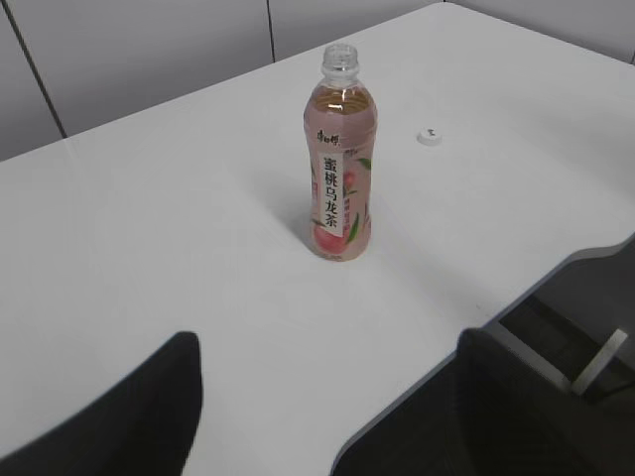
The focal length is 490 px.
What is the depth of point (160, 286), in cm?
48.7
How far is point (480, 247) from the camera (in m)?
0.508
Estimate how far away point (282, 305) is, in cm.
46.2
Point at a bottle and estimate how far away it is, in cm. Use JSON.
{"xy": [340, 113], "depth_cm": 38.6}
